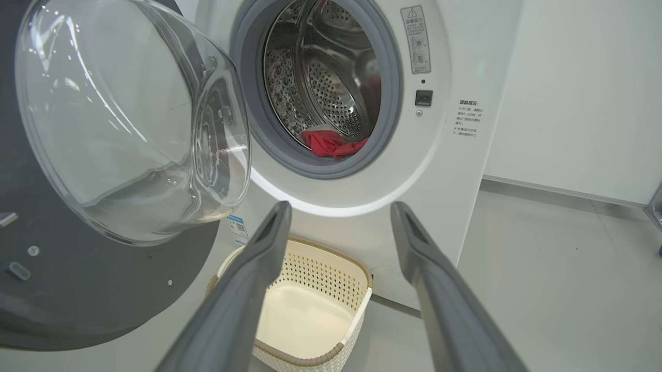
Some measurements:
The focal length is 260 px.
distance from the spot at pixel [542, 226] to the basket at [361, 268]? (Unit: millimeters) Digits only.
628
Any idea how far the spot at pixel [404, 123] is from the spot at pixel [293, 149]? (Unit: millimeters) Digits only.
241
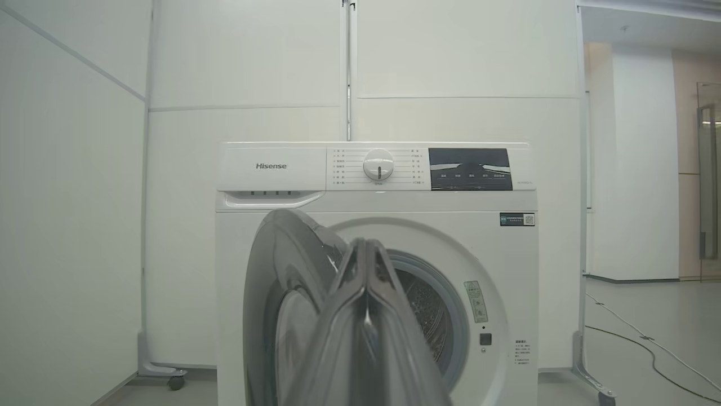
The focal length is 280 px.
distance from the machine at [377, 180] to the spot at pixel [643, 264]? (Unit: millimeters) Digits only.
3116
Any idea how far the spot at pixel [434, 248] is from the spot at pixel [95, 119]? (Unit: millimeters) Digits only.
1080
